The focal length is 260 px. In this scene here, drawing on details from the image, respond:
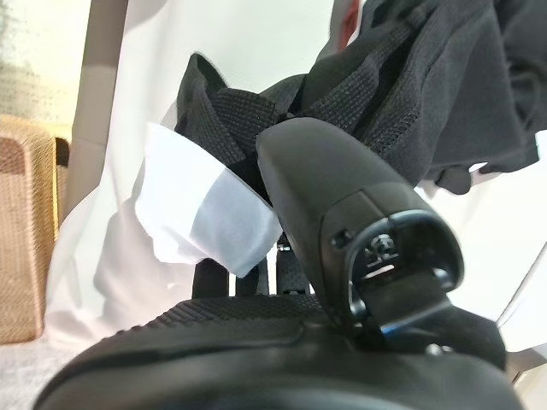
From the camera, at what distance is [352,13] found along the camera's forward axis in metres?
0.26

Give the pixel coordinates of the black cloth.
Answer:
(427, 95)
